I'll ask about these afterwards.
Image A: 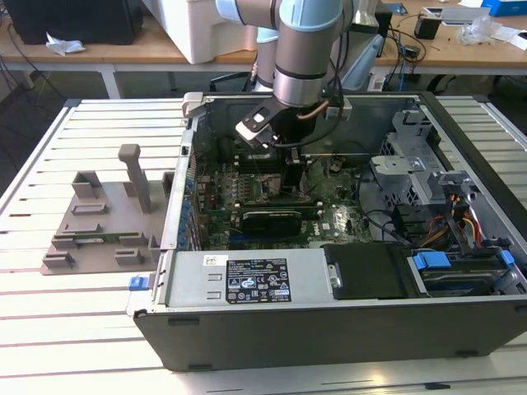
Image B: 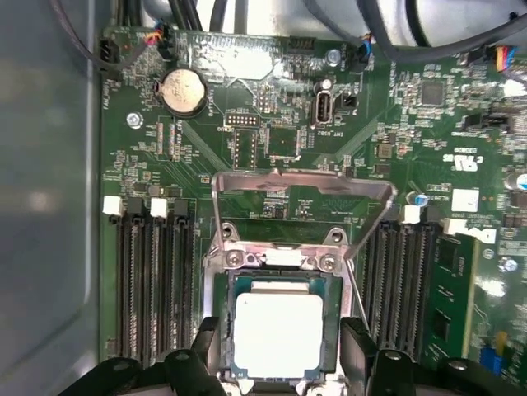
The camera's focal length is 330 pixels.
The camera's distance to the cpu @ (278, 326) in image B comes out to 0.162 m.
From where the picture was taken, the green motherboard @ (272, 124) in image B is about 0.162 m away.
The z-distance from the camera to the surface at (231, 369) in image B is 0.166 m.
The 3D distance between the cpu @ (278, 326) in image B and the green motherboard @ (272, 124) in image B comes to 0.100 m.
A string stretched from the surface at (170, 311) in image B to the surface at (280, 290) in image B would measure 0.058 m.
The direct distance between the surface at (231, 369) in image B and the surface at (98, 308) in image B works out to 0.075 m.
